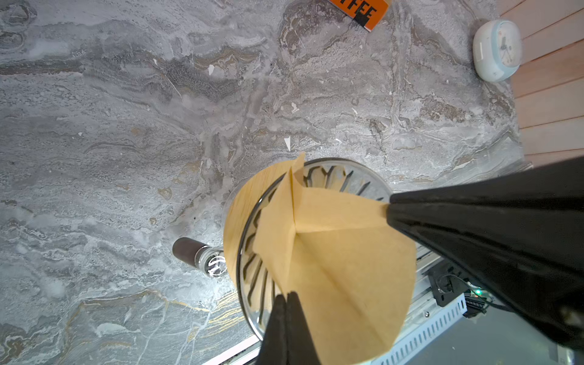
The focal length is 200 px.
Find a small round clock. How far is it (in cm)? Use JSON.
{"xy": [497, 50], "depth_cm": 38.6}
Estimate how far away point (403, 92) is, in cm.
36.0
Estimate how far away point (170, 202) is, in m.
0.250
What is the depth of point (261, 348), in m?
0.065
